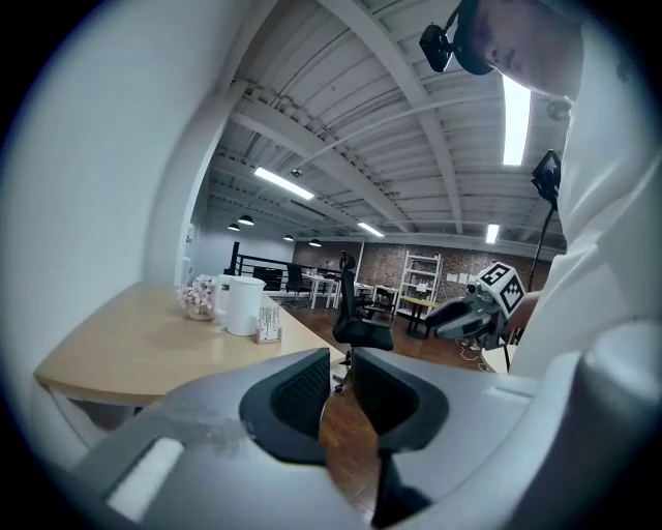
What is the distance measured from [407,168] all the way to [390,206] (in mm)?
1249

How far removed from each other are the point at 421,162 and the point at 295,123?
202.2 cm

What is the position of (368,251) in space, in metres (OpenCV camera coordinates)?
(1.155, -0.544, 5.185)

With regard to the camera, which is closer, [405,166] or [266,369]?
[266,369]

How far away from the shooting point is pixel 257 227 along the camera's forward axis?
13.865 ft

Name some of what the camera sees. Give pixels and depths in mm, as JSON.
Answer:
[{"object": "holder", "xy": [270, 326], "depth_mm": 573}]

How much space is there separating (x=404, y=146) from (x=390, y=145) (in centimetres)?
21.9

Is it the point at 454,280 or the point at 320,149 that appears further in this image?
the point at 454,280

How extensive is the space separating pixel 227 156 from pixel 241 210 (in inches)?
76.25

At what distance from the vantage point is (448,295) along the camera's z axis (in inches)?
155.65

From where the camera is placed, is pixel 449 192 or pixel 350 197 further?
pixel 350 197

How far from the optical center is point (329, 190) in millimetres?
3511

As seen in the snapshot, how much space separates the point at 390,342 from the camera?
132.1cm

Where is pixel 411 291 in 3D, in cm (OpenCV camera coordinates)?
(235.6, 74.7, 450.5)

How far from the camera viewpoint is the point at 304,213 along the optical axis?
4.511 m

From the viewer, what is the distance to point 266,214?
4.357 m

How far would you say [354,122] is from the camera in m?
1.640

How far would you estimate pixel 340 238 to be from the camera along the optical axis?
16.734ft
